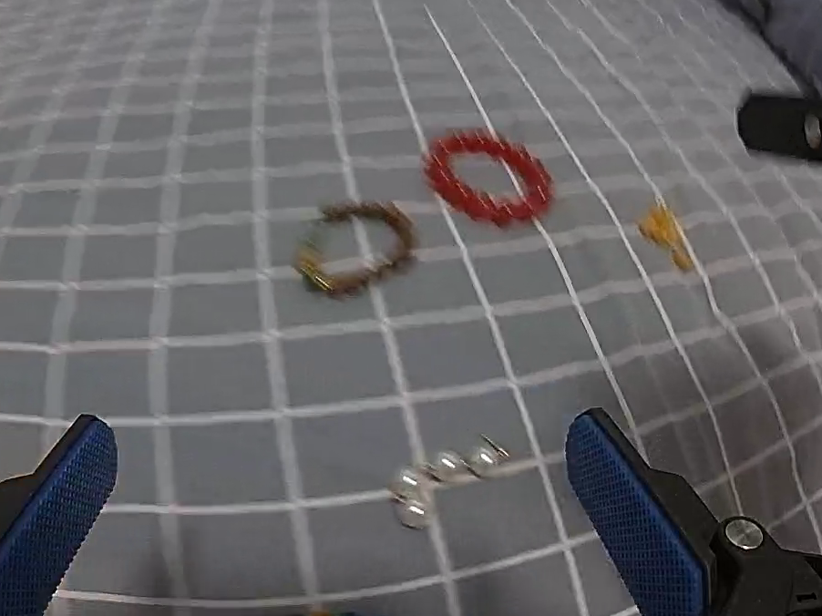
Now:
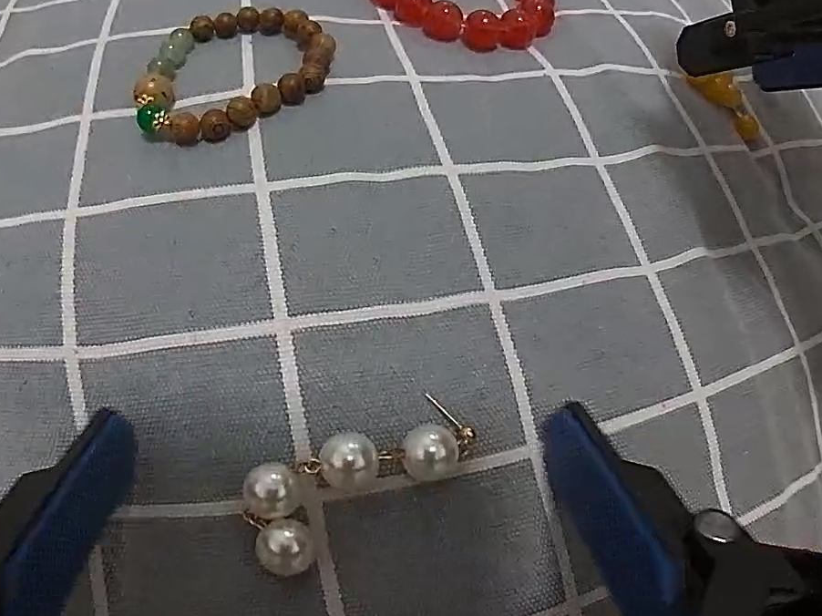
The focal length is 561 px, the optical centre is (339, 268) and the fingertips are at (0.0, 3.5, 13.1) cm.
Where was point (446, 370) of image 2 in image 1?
[490, 420]
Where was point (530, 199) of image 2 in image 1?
[535, 326]
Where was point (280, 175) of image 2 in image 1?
[393, 313]
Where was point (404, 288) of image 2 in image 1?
[466, 376]
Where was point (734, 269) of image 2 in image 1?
[663, 359]
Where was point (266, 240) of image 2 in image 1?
[391, 352]
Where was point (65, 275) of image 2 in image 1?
[275, 371]
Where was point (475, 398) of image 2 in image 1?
[506, 433]
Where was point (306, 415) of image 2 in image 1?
[421, 444]
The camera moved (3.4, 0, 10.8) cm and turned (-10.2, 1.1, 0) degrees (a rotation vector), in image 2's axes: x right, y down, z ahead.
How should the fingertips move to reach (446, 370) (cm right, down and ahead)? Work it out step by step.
Same point in image 1: (490, 420)
Lens distortion: too large to triangulate
Estimated depth ≈ 12.0 cm
Right of the camera = (x - centre x) · depth / focal length = (446 - 339) · 12.0 / 561 = 2.3 cm
Down from the camera = (y - centre y) · depth / focal length = (370 - 268) · 12.0 / 561 = 2.2 cm
From the fingertips = (right, down, depth) - fingertips = (2.3, 2.2, 12.0) - (0.0, 3.5, 13.1) = (2.3, -1.3, -1.1) cm
Is that point where the fingertips would close? maybe
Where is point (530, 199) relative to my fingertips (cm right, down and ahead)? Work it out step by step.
Same point in image 1: (535, 326)
Lens distortion: too large to triangulate
Estimated depth ≈ 14.4 cm
Right of the camera ≈ 5.2 cm
Down from the camera ≈ -1.9 cm
From the fingertips = (right, down, depth) - fingertips = (5.2, -1.9, 14.4) - (0.0, 3.5, 13.1) = (5.2, -5.4, 1.3) cm
Is that point where the fingertips would close? no
